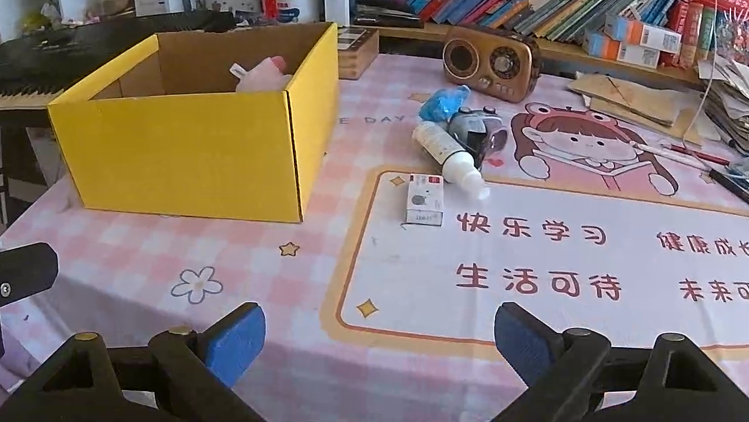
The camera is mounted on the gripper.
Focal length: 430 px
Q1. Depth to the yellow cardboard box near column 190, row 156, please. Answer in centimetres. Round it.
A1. 32 cm

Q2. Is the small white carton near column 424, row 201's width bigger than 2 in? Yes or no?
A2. no

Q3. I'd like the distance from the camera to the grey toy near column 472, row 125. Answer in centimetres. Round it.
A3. 43 cm

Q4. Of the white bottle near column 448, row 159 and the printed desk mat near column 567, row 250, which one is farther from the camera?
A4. the white bottle

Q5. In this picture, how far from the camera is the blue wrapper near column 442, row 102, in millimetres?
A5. 431 mm

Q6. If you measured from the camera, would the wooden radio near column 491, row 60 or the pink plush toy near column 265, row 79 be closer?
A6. the pink plush toy

